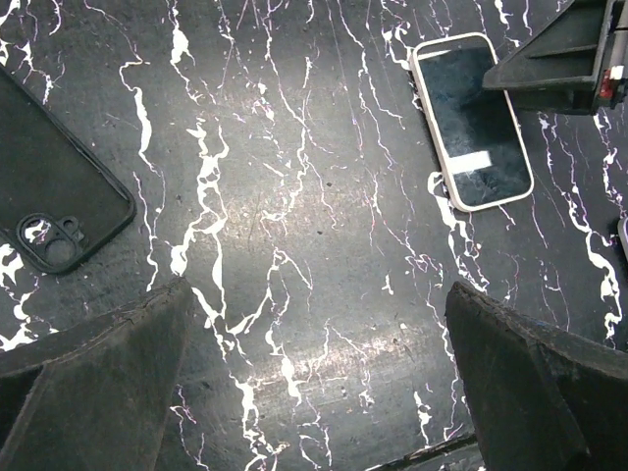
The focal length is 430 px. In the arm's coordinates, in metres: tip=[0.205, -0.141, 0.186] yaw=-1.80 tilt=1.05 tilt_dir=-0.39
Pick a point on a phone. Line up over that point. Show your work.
Phone: at (469, 113)
Spot straight below the gripper: (257, 298)
Offset right in the image ≈ 0.177 m
Offset up in the image ≈ 0.158 m
Image right, in the arm's axes = (cos(yaw), sin(yaw)) = (cos(-1.80), sin(-1.80)) = (-0.227, -0.974)
Image up, in the arm's axes = (-sin(yaw), cos(yaw)) = (0.974, -0.227)
Move = offset right × image right + offset up × image up = 0.177 × (-0.227, -0.974) + 0.158 × (0.974, -0.227) = (0.114, -0.208) m
Goal = tip + move = (0.205, -0.141) + (0.114, -0.208) = (0.319, -0.349) m
Length of the move = √(0.114² + (-0.208)²) = 0.237 m
Lined up before moving (within 0.02 m)? 0.237 ≥ 0.02, so no
